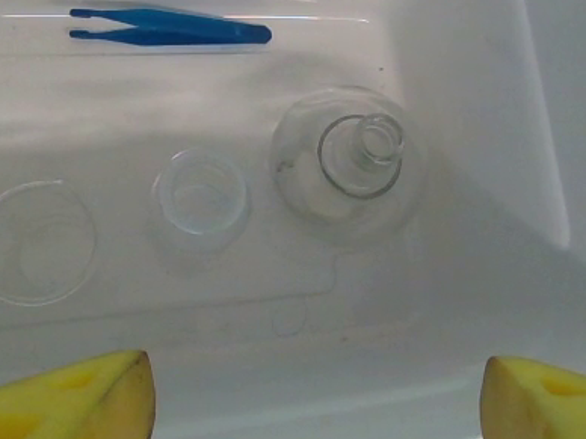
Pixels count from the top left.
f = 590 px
Suppose the lens faces south horizontally: is the tweezers seen at (x=169, y=30) more to the east or west of the image centre? east
Would the tweezers seen at (x=169, y=30) have a bigger row number than the flask seen at (x=351, y=165) in an image array where row 0 is the top? no
If the tweezers seen at (x=169, y=30) is pushed straight away from the flask seen at (x=351, y=165), which way does the tweezers seen at (x=169, y=30) slide in the image, left or right? left
